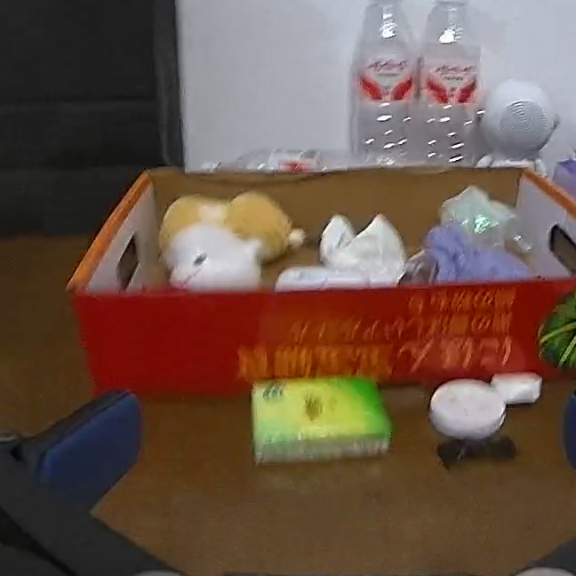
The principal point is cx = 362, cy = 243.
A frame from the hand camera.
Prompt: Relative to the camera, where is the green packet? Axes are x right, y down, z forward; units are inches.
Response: (-0.9, 3.6, 12.3)

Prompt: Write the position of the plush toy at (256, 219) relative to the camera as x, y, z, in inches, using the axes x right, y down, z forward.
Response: (-2.9, -0.4, 19.8)

